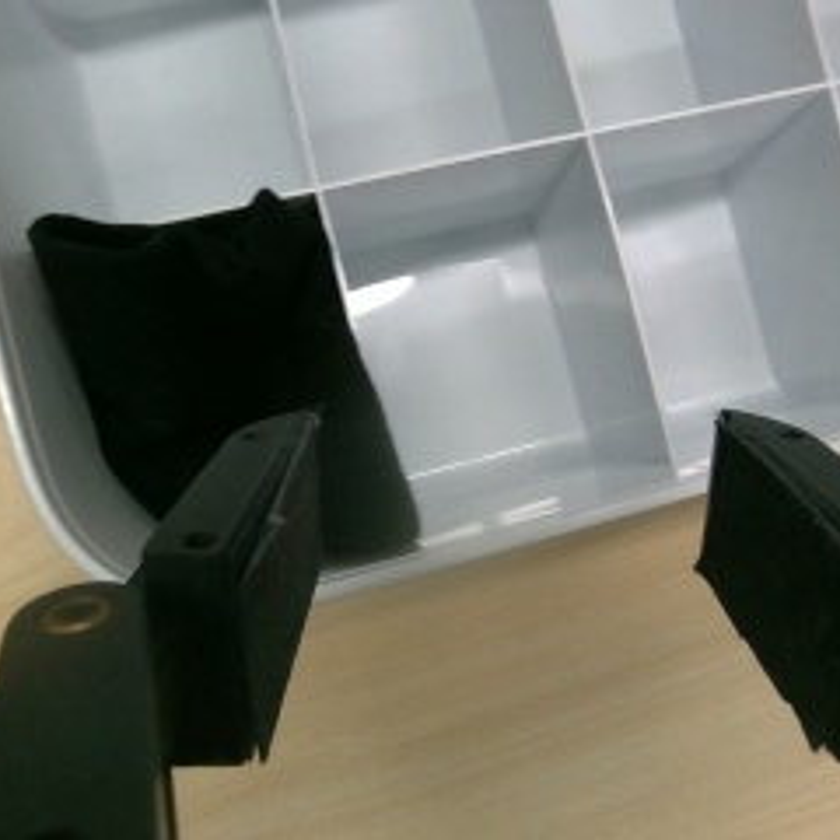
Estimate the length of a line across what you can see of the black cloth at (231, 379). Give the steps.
True size: about 5.8 cm
Edges: (97, 424), (353, 339)
Size in the image = sqrt((353 - 97)^2 + (424 - 339)^2) = 270 px
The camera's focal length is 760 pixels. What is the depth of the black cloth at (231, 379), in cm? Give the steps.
Distance = focal length * true size / size in the image = 760 * 5.8 / 270 = 16.3 cm
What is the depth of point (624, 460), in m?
0.197
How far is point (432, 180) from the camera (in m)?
0.173
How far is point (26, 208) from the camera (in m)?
0.156
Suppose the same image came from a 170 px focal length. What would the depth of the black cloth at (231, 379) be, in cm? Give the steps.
Distance = focal length * true size / size in the image = 170 * 5.8 / 270 = 3.7 cm
